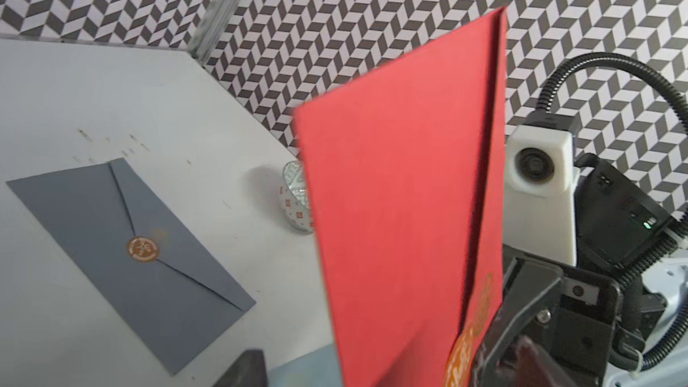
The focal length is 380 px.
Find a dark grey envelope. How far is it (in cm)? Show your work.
Location: (179, 300)
Edge pixels: (66, 170), (214, 339)
Apparent span = sqrt((214 - 66)**2 + (339 - 170)**2) = 225 px
True span ~ 22.3 cm
Distance from the camera = focal length * true span / apparent span = 380 * 22.3 / 225 = 37.7 cm
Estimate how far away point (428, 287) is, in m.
0.112
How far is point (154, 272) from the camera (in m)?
0.371
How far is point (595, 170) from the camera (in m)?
0.265
